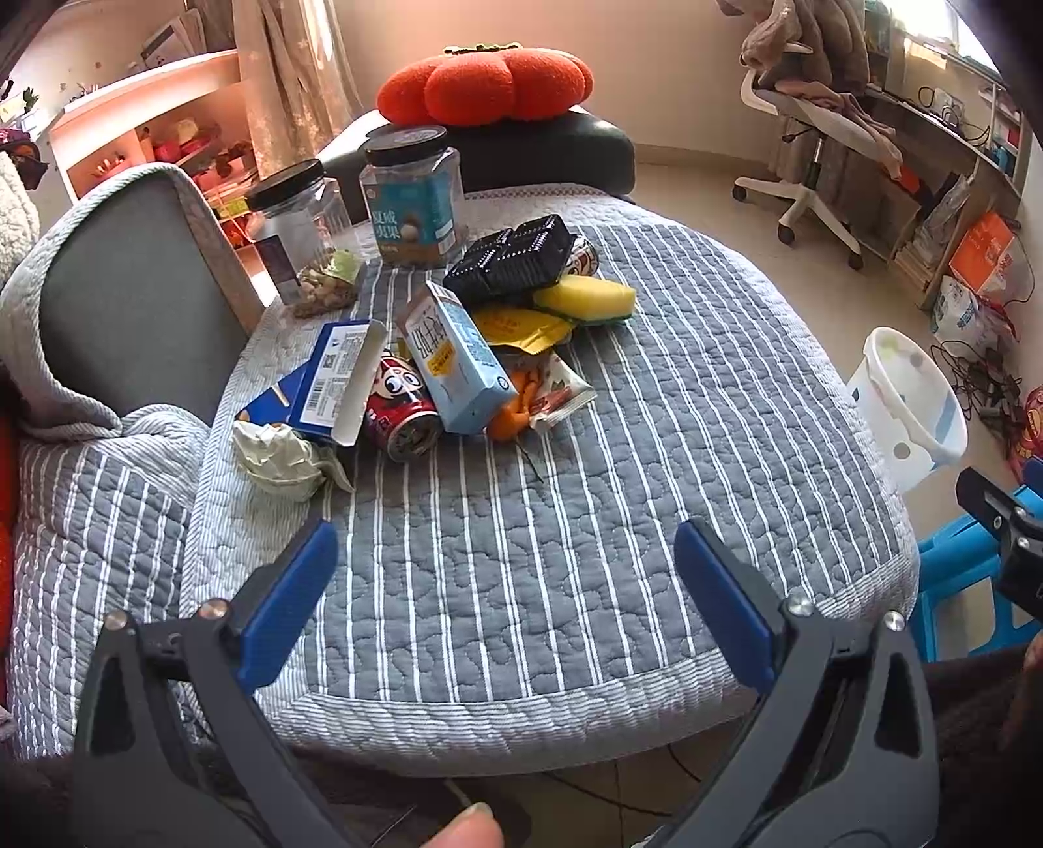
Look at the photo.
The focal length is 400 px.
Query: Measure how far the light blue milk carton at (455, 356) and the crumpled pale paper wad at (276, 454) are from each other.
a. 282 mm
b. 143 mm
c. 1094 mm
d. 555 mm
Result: b.
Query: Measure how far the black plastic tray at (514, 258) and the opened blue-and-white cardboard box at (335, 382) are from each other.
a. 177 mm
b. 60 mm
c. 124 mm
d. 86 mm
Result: a.
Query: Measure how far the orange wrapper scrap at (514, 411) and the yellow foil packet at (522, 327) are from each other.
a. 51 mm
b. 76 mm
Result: b.
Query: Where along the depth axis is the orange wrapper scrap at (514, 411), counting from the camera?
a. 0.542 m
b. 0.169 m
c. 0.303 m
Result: c.
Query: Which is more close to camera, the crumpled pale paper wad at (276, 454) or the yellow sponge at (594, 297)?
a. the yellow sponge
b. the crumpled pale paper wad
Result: b.
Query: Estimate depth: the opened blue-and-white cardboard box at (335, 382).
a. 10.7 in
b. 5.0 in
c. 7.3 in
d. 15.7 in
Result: a.
